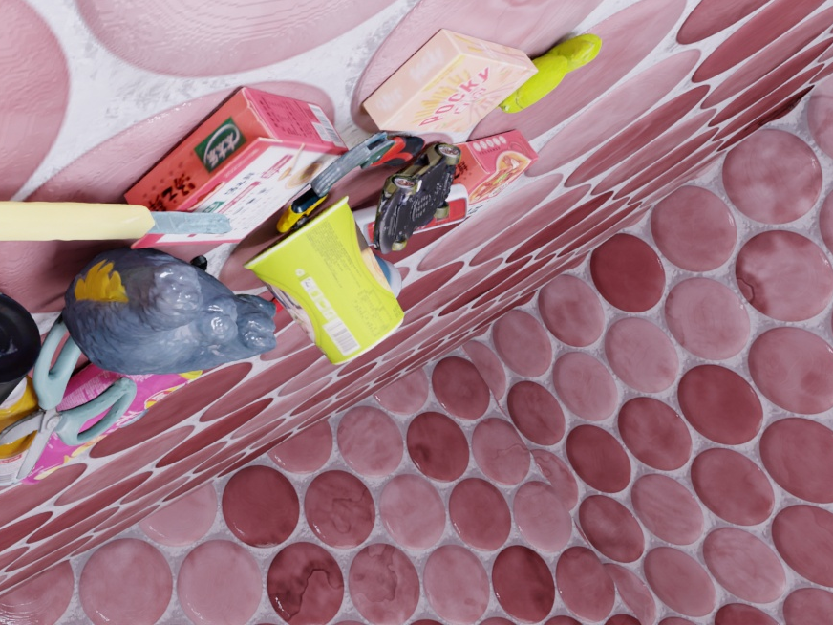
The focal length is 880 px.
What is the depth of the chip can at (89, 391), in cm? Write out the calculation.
Edges: (23, 482), (200, 371)
Real span across the line of sight ≈ 20.3 cm
Span in the image = sqrt((200 - 23)^2 + (482 - 371)^2) = 209 px
Depth = focal length * real span / span in the image = 880 * 20.3 / 209 = 85.5 cm
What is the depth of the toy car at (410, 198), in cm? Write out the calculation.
Edges: (371, 231), (459, 161)
Real span across the line of sight ≈ 10.3 cm
Span in the image = sqrt((459 - 371)^2 + (231 - 161)^2) = 112 px
Depth = focal length * real span / span in the image = 880 * 10.3 / 112 = 80.9 cm
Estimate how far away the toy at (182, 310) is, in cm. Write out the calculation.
Edges: (62, 310), (275, 310)
Real span across the line of sight ≈ 15.4 cm
Span in the image = 275 - 62 = 213 px
Depth = focal length * real span / span in the image = 880 * 15.4 / 213 = 63.6 cm
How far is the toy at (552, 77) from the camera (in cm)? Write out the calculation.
Edges: (499, 108), (595, 34)
Real span across the line of sight ≈ 10.6 cm
Span in the image = sqrt((595 - 499)^2 + (108 - 34)^2) = 121 px
Depth = focal length * real span / span in the image = 880 * 10.6 / 121 = 77.1 cm
